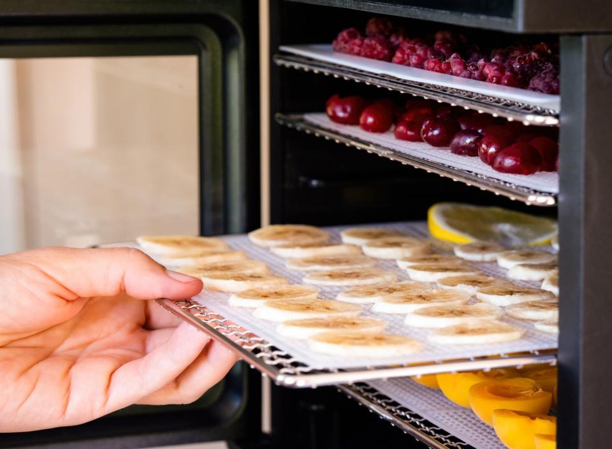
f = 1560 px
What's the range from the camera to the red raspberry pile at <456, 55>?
28 in
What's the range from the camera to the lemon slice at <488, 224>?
34 in
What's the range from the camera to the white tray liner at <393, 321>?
27 in
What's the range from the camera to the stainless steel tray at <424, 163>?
27 in
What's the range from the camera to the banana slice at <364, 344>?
25 in
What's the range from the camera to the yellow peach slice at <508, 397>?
27 in
